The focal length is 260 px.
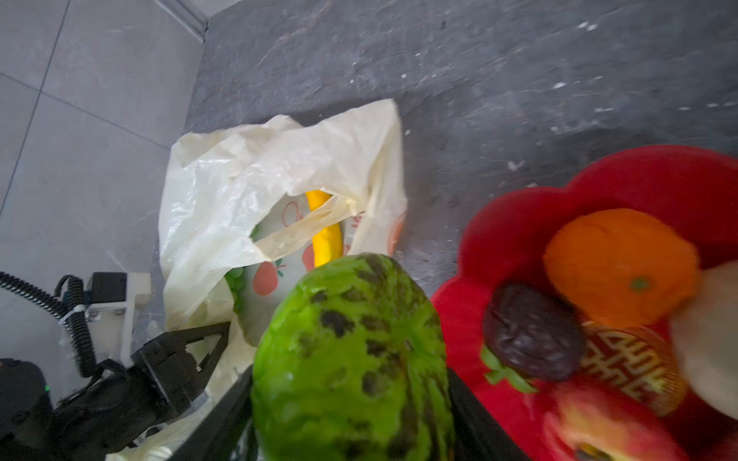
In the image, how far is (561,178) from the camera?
21.9 cm

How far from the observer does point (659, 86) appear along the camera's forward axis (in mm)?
200

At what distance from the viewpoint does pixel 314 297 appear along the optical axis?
0.07 meters

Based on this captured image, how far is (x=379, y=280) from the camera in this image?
0.270 feet

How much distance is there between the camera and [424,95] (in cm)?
29.2

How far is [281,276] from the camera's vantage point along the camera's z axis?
0.34 metres

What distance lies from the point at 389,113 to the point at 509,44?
18.9cm

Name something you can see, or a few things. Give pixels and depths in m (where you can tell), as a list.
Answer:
- green round fruit (351, 350): 0.064 m
- beige peach (710, 343)
- red apple (606, 431): 0.135 m
- yellow banana (325, 235): 0.286 m
- dark brown fruit (531, 331): 0.166 m

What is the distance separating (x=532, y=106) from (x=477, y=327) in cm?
19.5

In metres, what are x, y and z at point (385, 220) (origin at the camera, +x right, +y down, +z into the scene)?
(0.027, -0.008, 0.219)

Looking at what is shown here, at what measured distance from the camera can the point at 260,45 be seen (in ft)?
1.51

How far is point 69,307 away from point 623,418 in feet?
1.31

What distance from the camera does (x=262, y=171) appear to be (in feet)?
0.59

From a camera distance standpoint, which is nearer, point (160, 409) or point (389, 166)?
point (389, 166)

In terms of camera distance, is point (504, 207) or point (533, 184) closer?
point (504, 207)

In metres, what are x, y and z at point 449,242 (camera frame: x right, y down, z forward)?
(0.094, 0.011, 0.252)

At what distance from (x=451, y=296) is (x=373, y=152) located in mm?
119

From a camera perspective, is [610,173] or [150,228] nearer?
[610,173]
